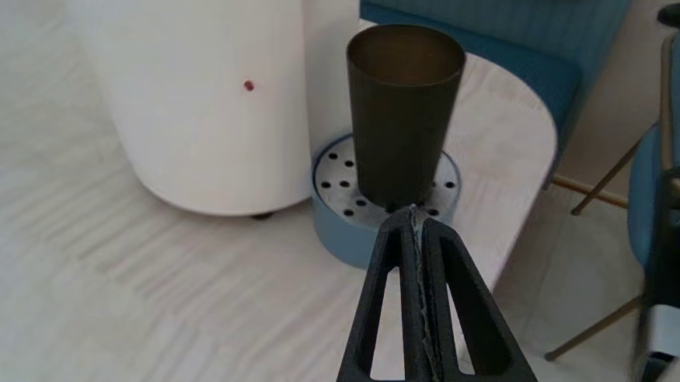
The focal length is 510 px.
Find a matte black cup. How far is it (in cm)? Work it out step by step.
Position in the image: (406, 60)
Opposite edges: (404, 25), (415, 202)
Span in pixels = √((415 − 404)² + (202 − 25)²) = 177 px
Physical span ≈ 12.4 cm
Depth = focal length × physical span / span in pixels = 510 × 12.4 / 177 = 35.7 cm
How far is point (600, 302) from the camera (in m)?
1.288
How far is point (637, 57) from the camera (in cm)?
118.3
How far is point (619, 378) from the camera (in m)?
1.161
